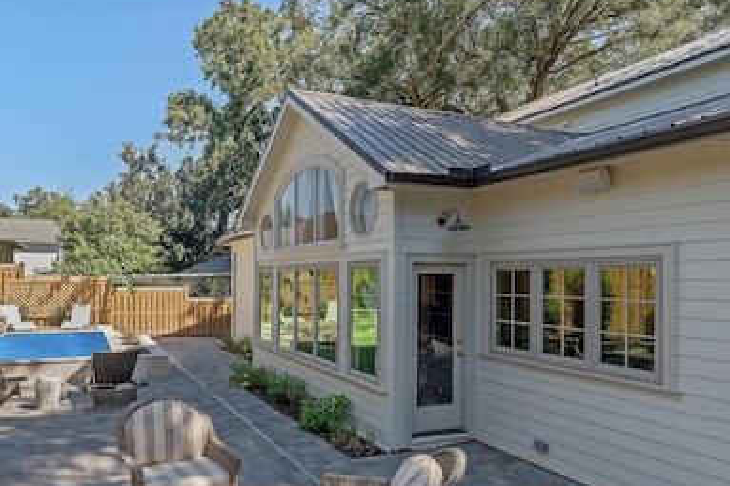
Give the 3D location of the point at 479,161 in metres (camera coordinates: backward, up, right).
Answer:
(-7.69, 1.03, 1.45)

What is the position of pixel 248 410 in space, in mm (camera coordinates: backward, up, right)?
(-8713, -2701, -1875)

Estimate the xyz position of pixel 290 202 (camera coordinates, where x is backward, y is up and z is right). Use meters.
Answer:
(-10.06, 0.68, -1.35)

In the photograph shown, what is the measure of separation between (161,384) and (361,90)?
1288 centimetres

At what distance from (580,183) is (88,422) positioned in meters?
7.19

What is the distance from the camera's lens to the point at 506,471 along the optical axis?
6.25m

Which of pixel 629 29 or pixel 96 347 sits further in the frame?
pixel 629 29

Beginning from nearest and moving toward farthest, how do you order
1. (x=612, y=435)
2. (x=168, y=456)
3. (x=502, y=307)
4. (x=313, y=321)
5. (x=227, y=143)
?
(x=168, y=456), (x=612, y=435), (x=502, y=307), (x=313, y=321), (x=227, y=143)

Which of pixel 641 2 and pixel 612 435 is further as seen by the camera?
pixel 641 2

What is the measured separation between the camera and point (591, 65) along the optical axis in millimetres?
21110

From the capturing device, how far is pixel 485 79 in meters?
20.0

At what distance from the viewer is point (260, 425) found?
25.7 ft

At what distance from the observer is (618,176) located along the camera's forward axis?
5.95 meters

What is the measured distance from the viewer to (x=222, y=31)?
924 inches

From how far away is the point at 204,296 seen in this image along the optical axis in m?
22.7

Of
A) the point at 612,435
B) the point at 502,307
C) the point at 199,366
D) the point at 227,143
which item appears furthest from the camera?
the point at 227,143

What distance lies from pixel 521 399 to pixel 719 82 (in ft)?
22.2

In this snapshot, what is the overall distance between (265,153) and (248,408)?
15.1 feet

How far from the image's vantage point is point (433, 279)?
7400 millimetres

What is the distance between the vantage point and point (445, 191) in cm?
735

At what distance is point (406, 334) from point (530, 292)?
1.52m

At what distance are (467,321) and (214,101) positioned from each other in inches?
791

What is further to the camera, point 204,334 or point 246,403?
point 204,334
